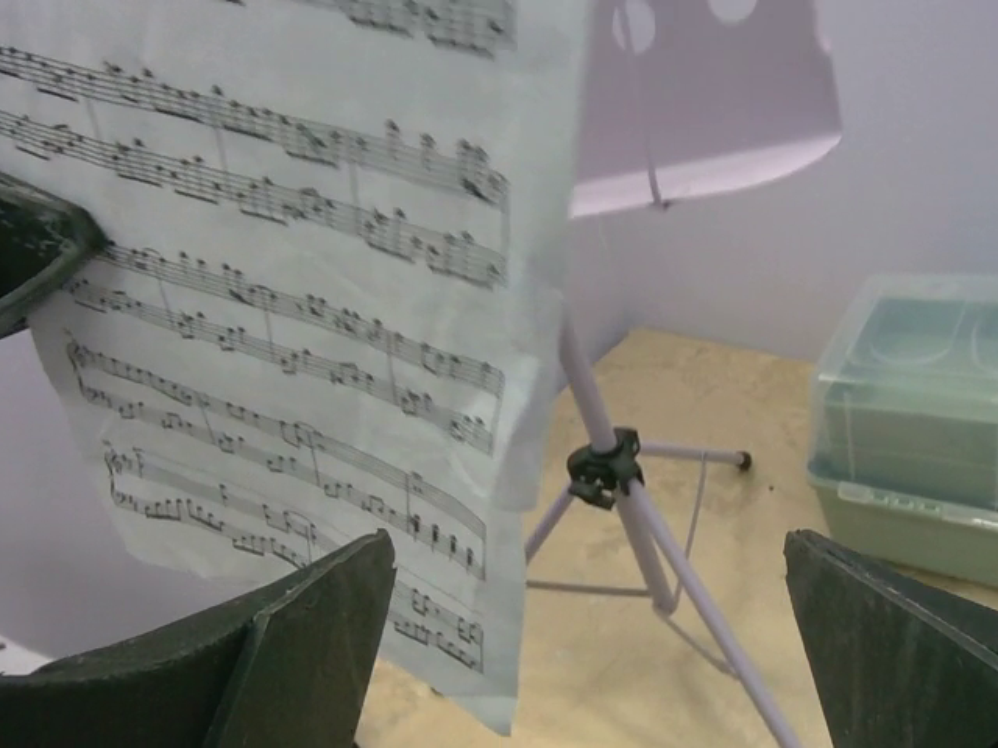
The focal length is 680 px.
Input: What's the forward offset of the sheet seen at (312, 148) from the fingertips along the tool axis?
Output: 7.2 centimeters
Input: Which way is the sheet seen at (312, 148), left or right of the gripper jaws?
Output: Left
